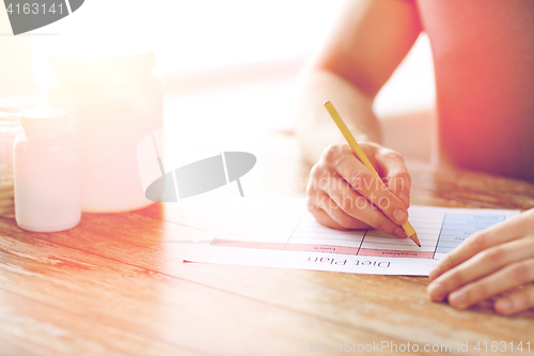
Operator: Quick question, how long is the white paper form (meters)? Leave out the unit.
Robot: 0.316
Operator: Please estimate the real-world length of the jar lid near (x=44, y=119), taking its longest visible dimension. (Unit: meters) Leave out the unit.
Robot: 0.043
Operator: the yellow pencil near (x=363, y=158), width
(Unit: meters) Leave out the unit.
Robot: 0.007
Operator: Quick question, how long is the yellow pencil near (x=363, y=158) (meters)? Leave out the unit.
Robot: 0.168
